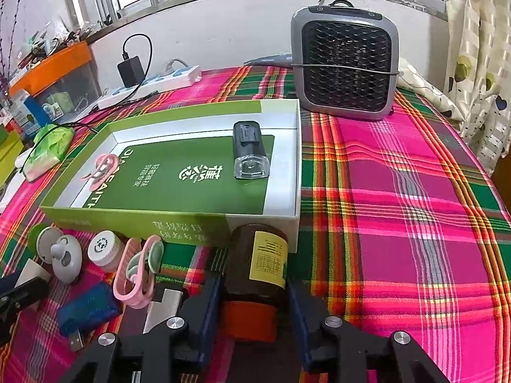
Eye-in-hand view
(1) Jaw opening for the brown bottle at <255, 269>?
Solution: I'd say 2.8 cm.
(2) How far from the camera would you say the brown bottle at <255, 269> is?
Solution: That's 10.3 cm.
